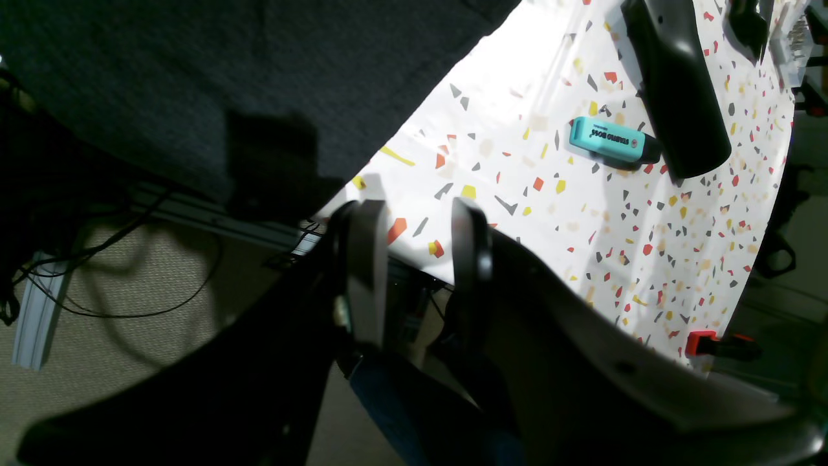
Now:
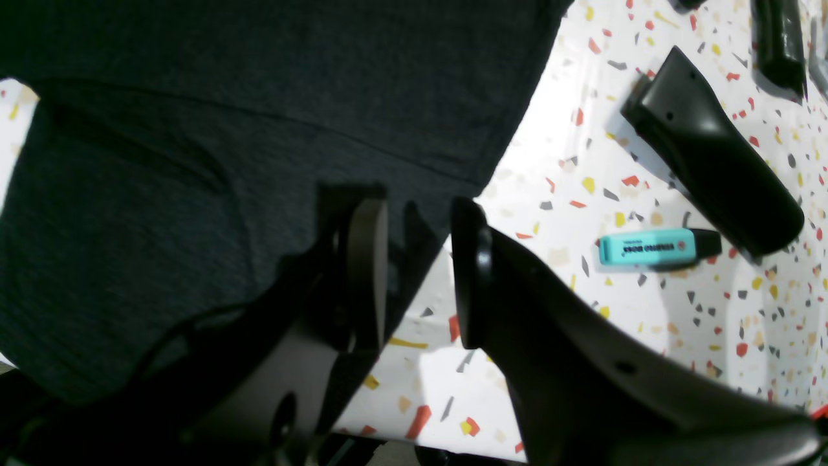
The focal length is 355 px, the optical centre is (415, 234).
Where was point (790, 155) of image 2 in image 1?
[732, 104]
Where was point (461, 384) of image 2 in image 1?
[436, 209]
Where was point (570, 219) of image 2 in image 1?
[556, 92]
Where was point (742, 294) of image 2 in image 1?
[660, 205]
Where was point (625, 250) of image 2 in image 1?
[592, 132]
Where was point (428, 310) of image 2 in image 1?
[421, 132]
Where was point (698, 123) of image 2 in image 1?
[678, 40]
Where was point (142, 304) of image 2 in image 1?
[139, 23]
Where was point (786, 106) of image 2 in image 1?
[741, 61]
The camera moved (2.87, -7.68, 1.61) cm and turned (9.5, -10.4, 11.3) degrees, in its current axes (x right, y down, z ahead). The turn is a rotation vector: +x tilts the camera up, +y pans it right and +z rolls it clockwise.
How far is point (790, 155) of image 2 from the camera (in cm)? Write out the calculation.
Match in image 1: (732, 104)
Lens distortion: small
Corrected for the turn = (732, 104) rotated by (-9.5, 10.4, -11.3) degrees = (809, 77)
Shift in y = 77 - 155 = -78 px
Pixels from centre = 77 - 234 = -157 px
Depth = (focal length * move down - pixels from centre * move ahead) / shift = (355 * (-7.68) - (-157) * 1.61) / (-78) = (-2726.4 - (-252.77)) / (-78) = -2473.63 / (-78) = 31.7 cm
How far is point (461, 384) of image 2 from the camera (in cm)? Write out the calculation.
Match in image 1: (436, 209)
Lens distortion: small
Corrected for the turn = (436, 209) rotated by (-9.5, 10.4, -11.3) degrees = (502, 258)
Shift in y = 258 - 384 = -126 px
Pixels from centre = 258 - 234 = 24 px
Depth = (focal length * move down - pixels from centre * move ahead) / shift = (355 * (-7.68) - 24 * 1.61) / (-126) = (-2726.4 - 38.64) / (-126) = -2765.04 / (-126) = 21.9 cm
